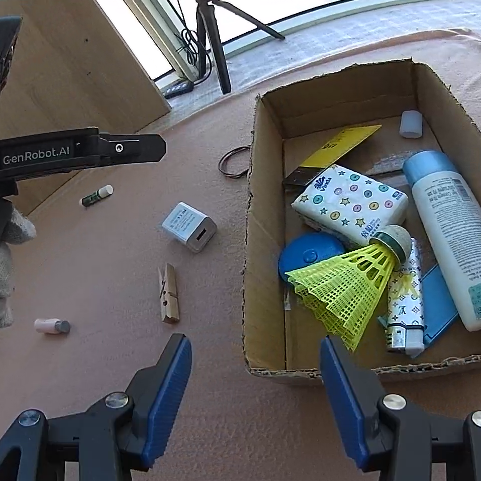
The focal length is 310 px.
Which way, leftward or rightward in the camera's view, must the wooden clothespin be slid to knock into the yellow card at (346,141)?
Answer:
Rightward.
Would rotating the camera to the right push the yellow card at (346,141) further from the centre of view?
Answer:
No.
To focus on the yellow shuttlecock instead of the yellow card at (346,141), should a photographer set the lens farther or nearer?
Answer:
Nearer.
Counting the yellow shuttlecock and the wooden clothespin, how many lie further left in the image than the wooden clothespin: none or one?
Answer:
None.
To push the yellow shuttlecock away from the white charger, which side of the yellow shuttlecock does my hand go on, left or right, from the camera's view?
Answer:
Left.
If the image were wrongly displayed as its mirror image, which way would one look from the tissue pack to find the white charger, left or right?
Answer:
Right.
